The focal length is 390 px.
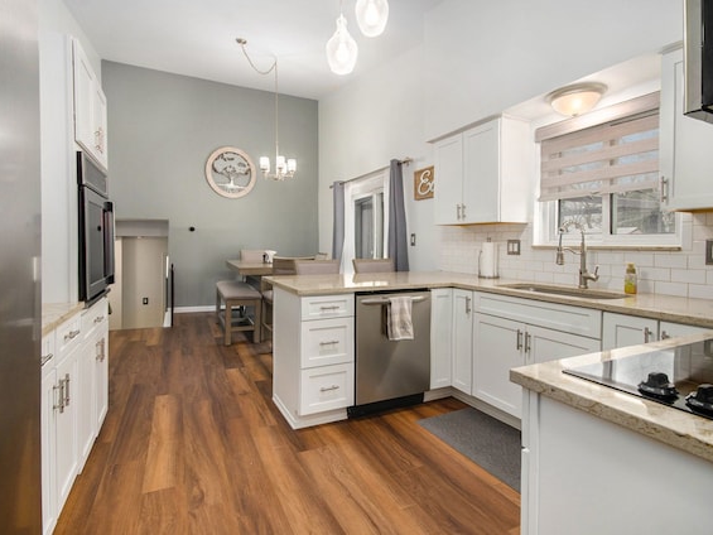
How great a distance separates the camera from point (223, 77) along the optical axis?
574 cm

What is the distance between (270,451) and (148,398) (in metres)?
1.23

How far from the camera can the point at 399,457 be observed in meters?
2.07

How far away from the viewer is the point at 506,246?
318cm

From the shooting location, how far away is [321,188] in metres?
6.71

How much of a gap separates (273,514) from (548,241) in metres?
2.52

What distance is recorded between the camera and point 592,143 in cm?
261

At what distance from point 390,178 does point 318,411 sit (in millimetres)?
2892

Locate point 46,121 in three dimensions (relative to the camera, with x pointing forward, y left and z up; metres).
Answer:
(1.69, 1.39, 0.65)

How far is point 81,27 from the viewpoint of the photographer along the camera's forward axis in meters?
4.24

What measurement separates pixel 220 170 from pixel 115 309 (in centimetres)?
253

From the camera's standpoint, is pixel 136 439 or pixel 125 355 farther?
pixel 125 355

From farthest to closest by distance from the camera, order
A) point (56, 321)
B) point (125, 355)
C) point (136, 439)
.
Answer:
1. point (125, 355)
2. point (136, 439)
3. point (56, 321)

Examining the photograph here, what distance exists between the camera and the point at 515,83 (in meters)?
2.67

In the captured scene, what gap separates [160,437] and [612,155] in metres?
3.20

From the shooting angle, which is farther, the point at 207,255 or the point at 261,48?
the point at 207,255

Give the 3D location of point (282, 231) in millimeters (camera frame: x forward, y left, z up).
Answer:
(6539, 1267, 606)

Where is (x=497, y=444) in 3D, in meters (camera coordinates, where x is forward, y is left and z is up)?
(2.22, -0.78, -0.99)

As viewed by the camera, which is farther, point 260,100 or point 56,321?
point 260,100

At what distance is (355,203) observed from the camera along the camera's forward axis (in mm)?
5774

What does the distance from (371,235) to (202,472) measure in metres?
3.96

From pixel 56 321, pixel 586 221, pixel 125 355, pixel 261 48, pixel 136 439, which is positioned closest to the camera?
pixel 56 321

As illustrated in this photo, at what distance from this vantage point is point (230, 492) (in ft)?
5.71
